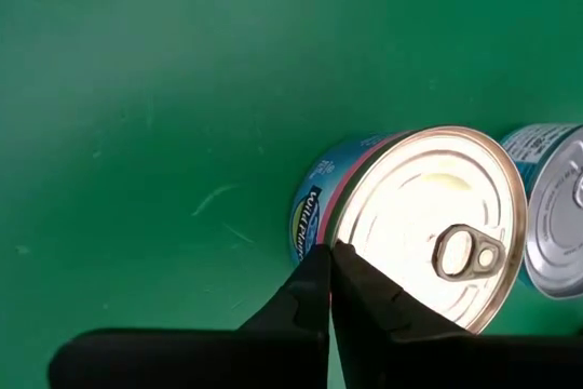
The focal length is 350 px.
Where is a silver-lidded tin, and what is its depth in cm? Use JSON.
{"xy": [569, 157], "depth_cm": 16.1}
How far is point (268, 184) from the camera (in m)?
0.138
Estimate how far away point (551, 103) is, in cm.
17.9
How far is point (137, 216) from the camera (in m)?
0.124
